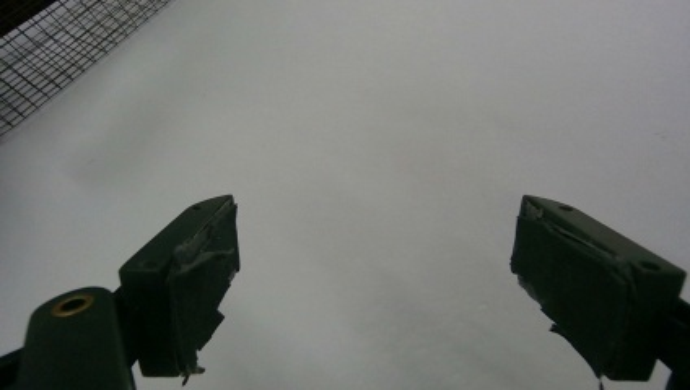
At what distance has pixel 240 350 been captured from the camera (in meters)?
0.168

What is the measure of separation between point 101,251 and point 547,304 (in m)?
0.238

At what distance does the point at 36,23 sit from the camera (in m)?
0.385

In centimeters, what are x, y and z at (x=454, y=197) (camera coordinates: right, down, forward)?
(5.7, 0.1, 18.2)

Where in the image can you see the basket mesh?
[57, 49]

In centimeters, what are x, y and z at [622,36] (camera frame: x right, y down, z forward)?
(16.7, -9.5, 21.0)

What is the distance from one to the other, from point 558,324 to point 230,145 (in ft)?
0.687

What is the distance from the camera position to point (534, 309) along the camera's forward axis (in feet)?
0.486

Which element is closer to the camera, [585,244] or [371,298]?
[585,244]

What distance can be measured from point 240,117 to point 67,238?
136 mm

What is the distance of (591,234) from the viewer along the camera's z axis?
0.242 feet

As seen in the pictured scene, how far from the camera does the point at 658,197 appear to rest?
0.160 meters

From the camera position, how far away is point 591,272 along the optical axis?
7.1cm

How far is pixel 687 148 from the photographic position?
16.8cm

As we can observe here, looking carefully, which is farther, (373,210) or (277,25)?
(277,25)

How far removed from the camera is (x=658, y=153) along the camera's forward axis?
0.557 ft

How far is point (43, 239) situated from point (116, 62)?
17.5 centimetres

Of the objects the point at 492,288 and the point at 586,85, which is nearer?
the point at 492,288
